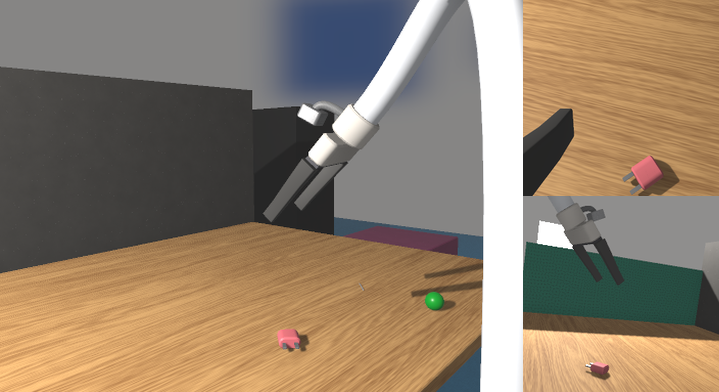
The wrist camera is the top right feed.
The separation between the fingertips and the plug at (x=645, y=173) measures 228 mm.
